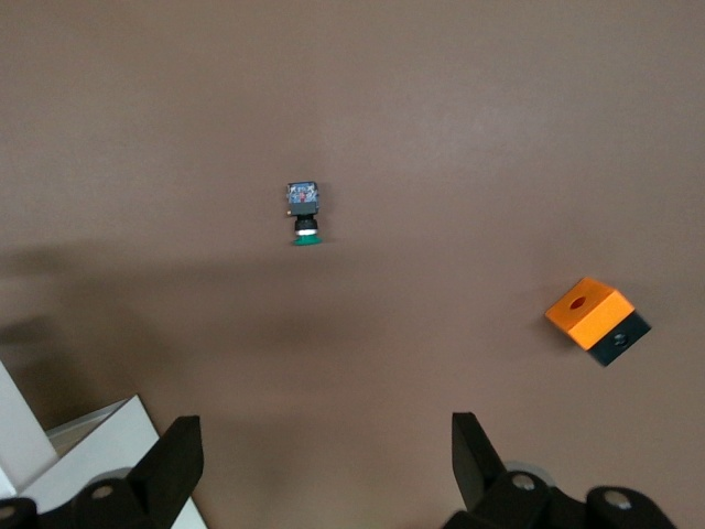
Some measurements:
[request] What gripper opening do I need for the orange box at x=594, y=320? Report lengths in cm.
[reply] 9.5 cm
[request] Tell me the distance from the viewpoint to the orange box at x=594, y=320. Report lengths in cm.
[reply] 49.2 cm
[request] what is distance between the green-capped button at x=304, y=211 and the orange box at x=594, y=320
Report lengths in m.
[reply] 0.368 m
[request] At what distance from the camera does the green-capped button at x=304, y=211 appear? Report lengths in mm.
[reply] 536 mm
